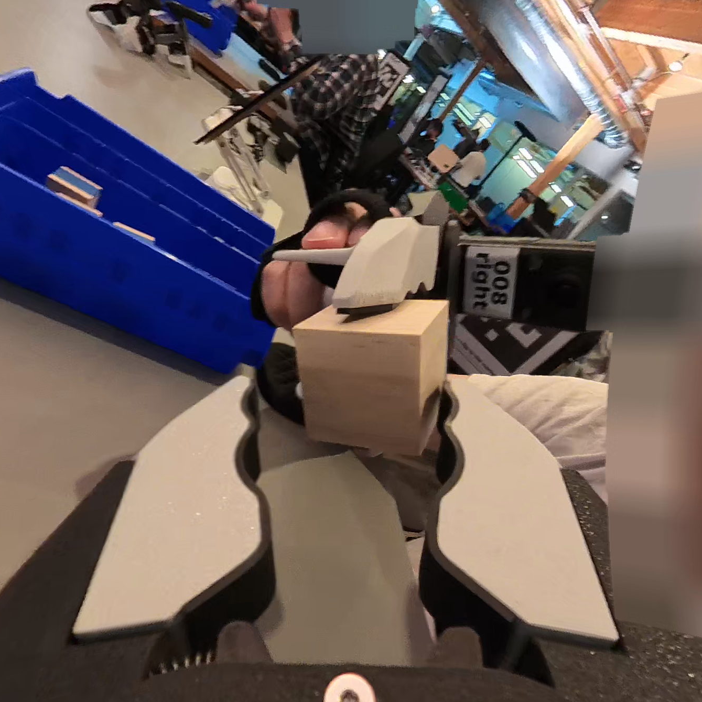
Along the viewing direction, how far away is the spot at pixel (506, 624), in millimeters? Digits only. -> 57
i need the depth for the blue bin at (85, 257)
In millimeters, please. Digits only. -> 366
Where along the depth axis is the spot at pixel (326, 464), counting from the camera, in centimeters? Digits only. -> 45.9
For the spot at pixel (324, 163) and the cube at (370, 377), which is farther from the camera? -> spot at pixel (324, 163)
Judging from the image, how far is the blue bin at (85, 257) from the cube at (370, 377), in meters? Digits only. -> 0.342
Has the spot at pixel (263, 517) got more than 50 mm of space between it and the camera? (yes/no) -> yes
